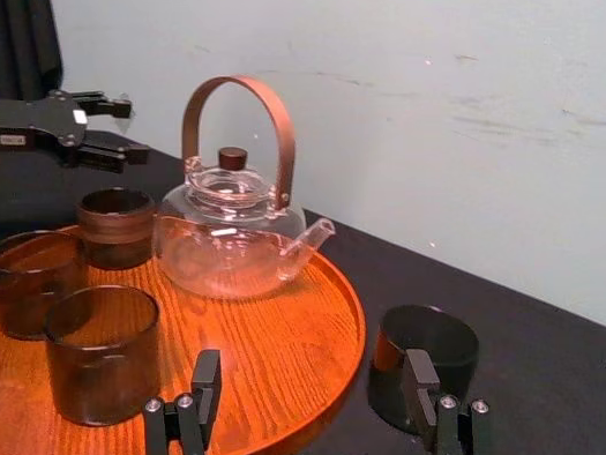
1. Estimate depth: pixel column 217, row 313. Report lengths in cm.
Approximately 38.3 cm.
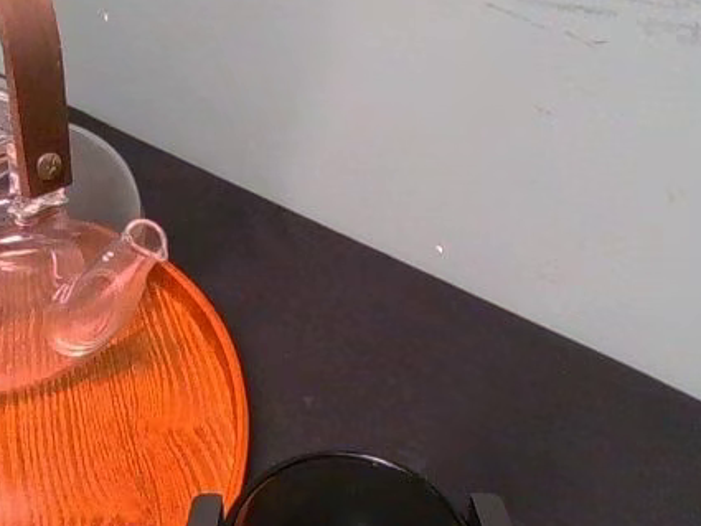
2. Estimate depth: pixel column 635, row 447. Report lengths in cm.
Approximately 28.5 cm.
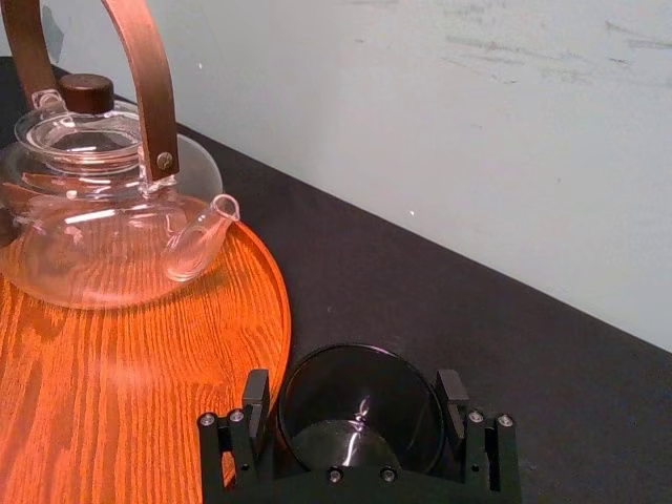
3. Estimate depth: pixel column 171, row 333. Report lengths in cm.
Approximately 24.4 cm.
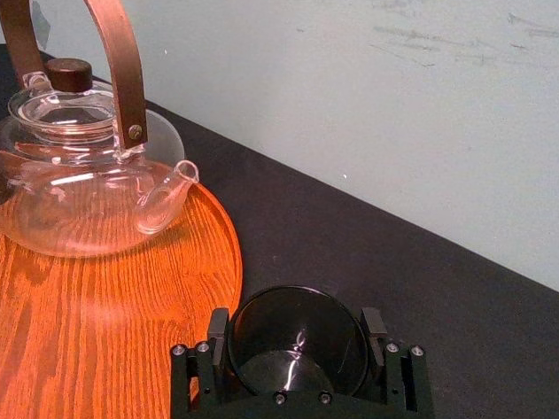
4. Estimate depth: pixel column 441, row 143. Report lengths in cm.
Approximately 30.7 cm.
